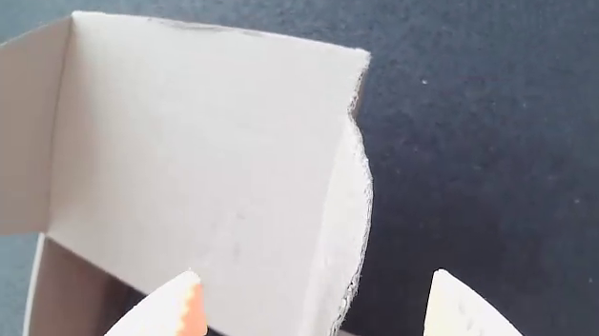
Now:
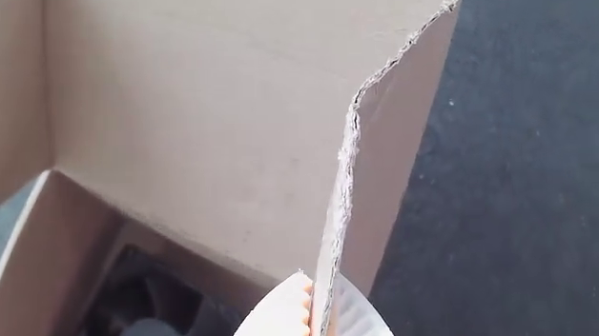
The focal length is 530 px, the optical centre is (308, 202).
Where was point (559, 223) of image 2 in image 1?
[549, 206]
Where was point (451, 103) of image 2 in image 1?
[424, 82]
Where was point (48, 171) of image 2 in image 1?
[43, 236]
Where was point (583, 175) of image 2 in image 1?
[577, 148]
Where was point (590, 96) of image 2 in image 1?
[584, 50]
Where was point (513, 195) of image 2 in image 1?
[496, 181]
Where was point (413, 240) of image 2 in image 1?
[392, 240]
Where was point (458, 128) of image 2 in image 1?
[433, 112]
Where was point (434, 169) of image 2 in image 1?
[409, 162]
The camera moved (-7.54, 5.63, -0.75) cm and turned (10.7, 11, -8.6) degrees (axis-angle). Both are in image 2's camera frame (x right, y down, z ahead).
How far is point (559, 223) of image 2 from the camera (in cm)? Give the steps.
Match in image 1: (549, 206)
Lens distortion: too large to triangulate
Depth by eye ≈ 28.3 cm
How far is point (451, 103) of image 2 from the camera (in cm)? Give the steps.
Match in image 1: (424, 82)
Lens distortion: too large to triangulate
Depth by eye ≈ 31.6 cm
